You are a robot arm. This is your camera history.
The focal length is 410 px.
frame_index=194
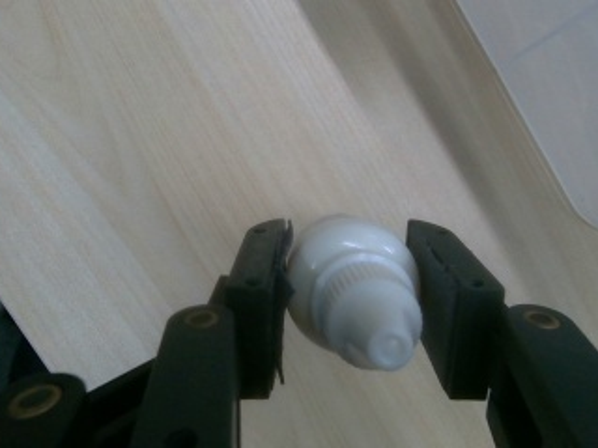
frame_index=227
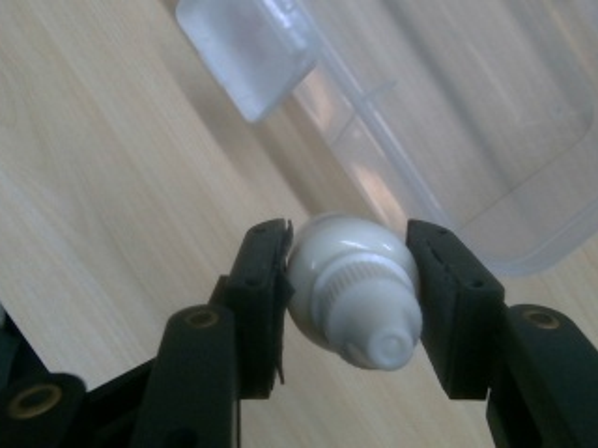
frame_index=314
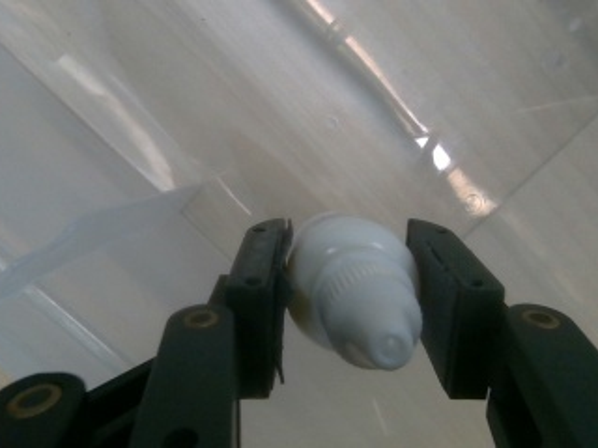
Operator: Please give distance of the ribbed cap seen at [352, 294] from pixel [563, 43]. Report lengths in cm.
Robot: Straight line: 15.0 cm.
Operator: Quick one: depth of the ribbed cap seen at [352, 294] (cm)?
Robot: The depth is 7.7 cm.
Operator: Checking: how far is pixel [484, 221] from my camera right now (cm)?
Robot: About 17.2 cm.
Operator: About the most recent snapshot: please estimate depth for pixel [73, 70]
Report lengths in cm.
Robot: 16.0 cm or so.
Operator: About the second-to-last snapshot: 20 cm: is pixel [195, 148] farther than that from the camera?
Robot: yes
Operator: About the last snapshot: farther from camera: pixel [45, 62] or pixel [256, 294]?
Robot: Farther: pixel [45, 62]
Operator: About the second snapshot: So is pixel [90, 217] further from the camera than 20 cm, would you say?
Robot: yes
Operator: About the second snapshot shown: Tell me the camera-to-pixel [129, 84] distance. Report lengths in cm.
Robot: About 25.0 cm from the camera.
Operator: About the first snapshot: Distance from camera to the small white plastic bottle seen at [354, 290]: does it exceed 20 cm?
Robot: no
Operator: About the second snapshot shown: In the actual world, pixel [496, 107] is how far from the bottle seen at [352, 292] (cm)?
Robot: approx 24.8 cm
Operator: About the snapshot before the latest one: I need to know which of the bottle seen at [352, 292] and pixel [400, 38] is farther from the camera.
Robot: Pixel [400, 38] is deeper.
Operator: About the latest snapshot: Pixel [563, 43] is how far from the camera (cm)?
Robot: I'd estimate 15.7 cm.
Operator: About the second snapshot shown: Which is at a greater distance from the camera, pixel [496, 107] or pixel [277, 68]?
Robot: Pixel [496, 107] lies farther out.
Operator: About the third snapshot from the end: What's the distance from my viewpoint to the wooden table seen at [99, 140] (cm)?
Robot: About 15.6 cm.
